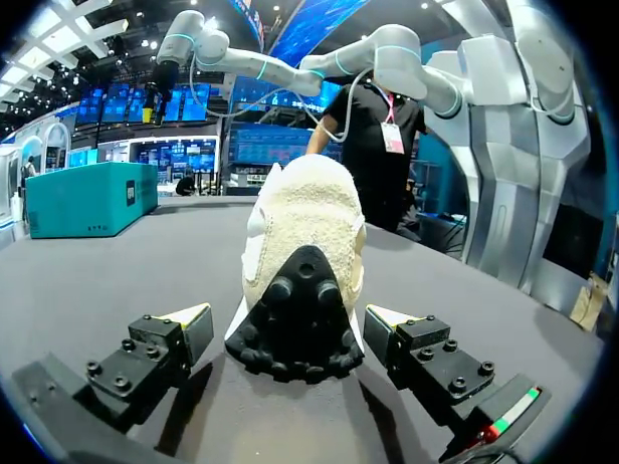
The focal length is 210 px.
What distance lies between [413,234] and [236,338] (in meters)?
1.520

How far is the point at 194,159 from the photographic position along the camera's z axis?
471.8cm

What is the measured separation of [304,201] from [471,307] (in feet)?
0.748

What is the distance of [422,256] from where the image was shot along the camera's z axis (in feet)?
1.114

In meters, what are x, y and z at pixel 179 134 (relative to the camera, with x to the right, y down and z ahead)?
(-3.317, -2.544, 4.310)

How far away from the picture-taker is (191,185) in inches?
174.69

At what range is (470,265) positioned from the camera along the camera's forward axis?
57.0 cm

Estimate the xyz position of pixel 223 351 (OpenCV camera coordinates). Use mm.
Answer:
(-56, 79, 117)

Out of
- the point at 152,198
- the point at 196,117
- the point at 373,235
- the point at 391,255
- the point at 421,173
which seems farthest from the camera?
the point at 196,117

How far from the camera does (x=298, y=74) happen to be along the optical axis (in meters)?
0.603

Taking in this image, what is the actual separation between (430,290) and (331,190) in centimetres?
20.8

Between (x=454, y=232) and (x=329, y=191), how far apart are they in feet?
3.698

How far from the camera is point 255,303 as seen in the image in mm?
101

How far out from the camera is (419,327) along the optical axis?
0.071 meters

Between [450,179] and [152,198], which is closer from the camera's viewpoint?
[152,198]

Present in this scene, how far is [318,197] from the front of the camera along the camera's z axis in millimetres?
94

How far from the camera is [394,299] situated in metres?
0.202

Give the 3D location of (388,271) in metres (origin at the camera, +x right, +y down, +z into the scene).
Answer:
(0.107, 0.053, 0.271)

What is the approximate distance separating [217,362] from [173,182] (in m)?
5.907

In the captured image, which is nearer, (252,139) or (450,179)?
(450,179)

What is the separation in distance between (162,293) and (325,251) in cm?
17.0

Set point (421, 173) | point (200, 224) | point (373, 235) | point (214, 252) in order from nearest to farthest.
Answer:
point (214, 252), point (200, 224), point (373, 235), point (421, 173)
